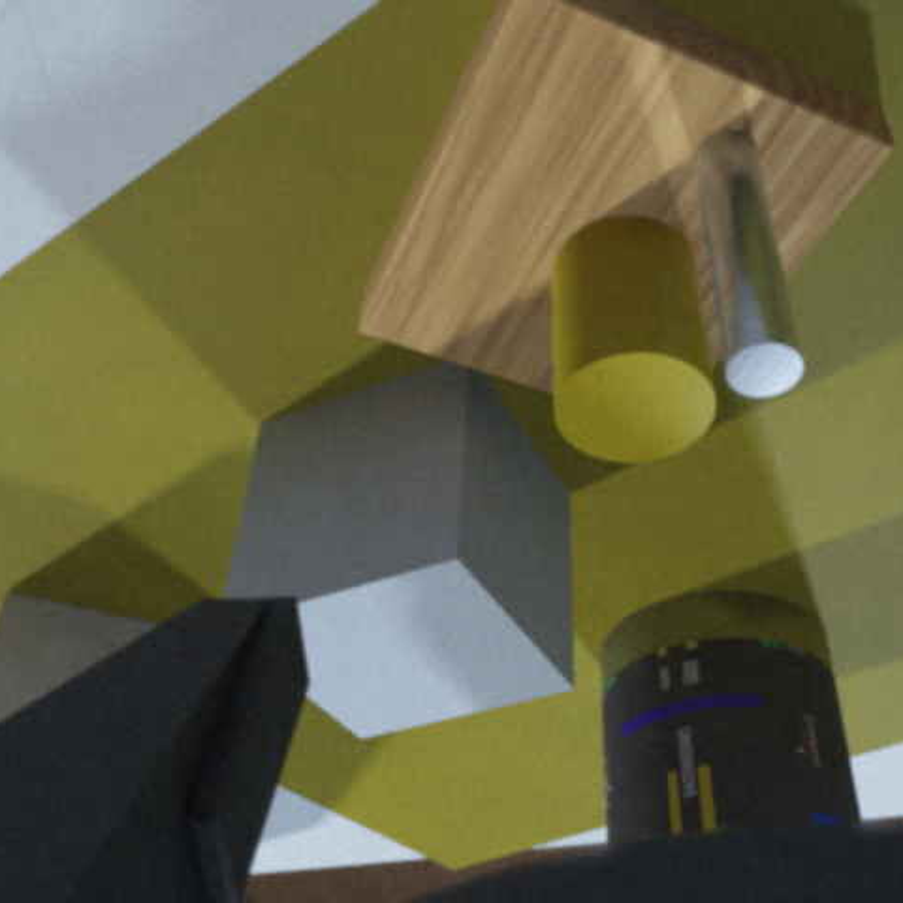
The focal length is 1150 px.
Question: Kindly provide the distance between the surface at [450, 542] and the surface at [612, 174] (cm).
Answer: About 7.3cm.

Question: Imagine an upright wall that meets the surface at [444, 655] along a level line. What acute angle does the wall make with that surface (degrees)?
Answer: About 90 degrees.

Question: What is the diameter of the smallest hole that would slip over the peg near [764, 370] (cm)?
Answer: About 1.1cm.

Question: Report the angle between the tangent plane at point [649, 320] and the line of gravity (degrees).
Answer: About 0 degrees.

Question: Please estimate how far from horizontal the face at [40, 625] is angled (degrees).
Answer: About 90 degrees.

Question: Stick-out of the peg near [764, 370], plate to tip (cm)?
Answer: About 5.0cm.

